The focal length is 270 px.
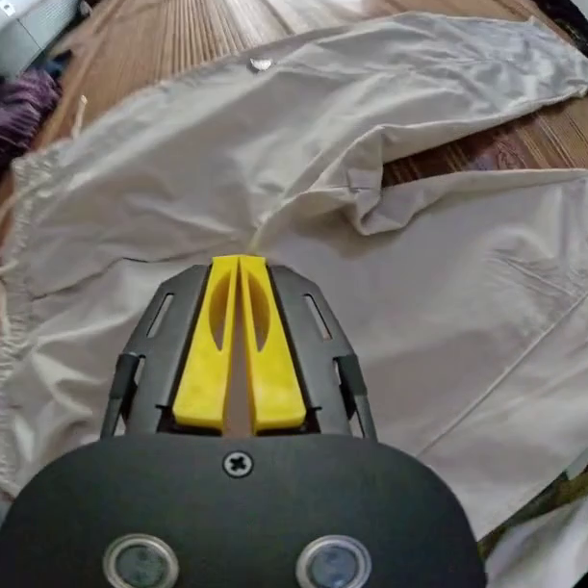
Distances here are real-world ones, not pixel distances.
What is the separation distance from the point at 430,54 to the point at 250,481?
0.455 metres

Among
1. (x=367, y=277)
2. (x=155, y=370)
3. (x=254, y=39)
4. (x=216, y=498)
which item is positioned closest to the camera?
(x=216, y=498)

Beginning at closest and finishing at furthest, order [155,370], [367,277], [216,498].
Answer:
[216,498]
[155,370]
[367,277]

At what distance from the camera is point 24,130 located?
27.7 cm

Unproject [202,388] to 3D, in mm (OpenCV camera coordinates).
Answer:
(-24, 26, 69)

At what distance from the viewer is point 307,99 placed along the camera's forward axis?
23.0 cm

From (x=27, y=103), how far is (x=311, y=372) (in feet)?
2.215

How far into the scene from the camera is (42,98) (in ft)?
0.955

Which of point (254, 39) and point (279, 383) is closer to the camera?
point (279, 383)

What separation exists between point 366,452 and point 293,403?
0.023 meters

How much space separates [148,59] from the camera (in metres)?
0.321

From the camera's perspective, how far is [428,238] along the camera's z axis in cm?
20.6

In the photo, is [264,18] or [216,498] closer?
[216,498]

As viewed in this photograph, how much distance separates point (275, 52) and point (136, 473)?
425 millimetres

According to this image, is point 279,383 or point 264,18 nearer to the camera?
point 279,383

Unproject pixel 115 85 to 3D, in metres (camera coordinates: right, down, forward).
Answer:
(-0.295, -0.361, 0.308)

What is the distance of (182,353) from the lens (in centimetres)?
7.5

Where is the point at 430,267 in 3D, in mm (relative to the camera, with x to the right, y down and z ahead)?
(108, -18, 202)

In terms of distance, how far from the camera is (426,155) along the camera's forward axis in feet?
0.720

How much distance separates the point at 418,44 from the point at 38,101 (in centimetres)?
70.3

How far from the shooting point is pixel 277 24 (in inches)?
12.51

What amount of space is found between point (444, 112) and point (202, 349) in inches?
12.05

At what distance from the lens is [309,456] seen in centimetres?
5.4
